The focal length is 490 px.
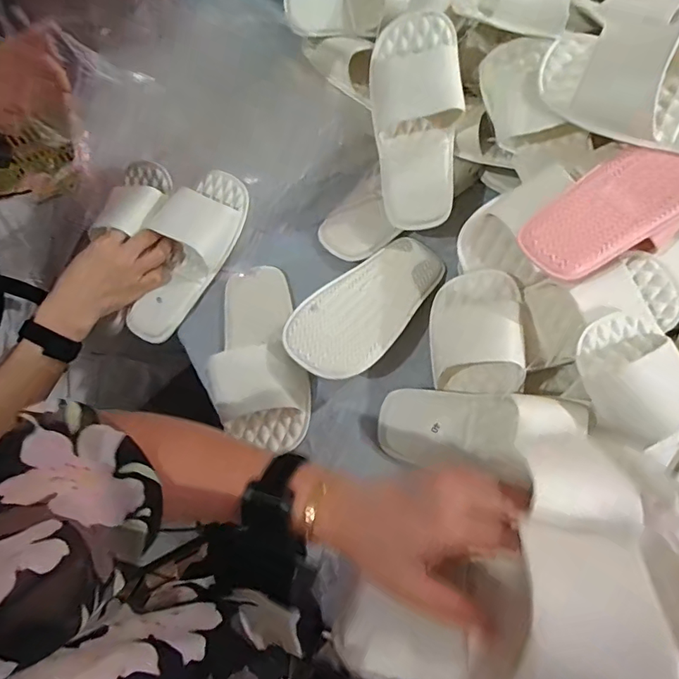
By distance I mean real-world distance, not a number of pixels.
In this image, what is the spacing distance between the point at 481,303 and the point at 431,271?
0.325ft

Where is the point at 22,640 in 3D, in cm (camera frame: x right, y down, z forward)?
(-14.4, 13.7, 22.3)

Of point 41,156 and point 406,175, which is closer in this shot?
point 406,175

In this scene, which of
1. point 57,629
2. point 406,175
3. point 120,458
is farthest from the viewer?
point 406,175

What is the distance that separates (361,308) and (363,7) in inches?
17.89

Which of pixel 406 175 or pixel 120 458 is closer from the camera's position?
pixel 120 458

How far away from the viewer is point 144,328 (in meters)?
0.604

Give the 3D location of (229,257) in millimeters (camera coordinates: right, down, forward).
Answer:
(-138, -104, 619)

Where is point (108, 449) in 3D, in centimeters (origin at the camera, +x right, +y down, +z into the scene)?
(-16.2, 7.7, 34.3)

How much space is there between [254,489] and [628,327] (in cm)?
36.8

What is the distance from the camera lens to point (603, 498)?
32.1 cm

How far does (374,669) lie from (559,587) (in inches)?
4.90

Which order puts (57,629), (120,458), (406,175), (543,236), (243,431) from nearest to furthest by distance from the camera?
(57,629)
(120,458)
(543,236)
(243,431)
(406,175)

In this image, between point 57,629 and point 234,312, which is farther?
point 234,312

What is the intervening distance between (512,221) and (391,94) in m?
0.217

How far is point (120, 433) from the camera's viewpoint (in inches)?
13.69

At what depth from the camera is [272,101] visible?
2.143 feet

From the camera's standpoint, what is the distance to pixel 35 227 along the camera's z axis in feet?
2.660

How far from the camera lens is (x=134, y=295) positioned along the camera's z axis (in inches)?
24.18

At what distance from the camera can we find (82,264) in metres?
0.577

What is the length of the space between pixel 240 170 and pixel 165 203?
10.7 centimetres

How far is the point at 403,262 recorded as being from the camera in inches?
23.11

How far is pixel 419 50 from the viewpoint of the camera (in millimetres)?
570
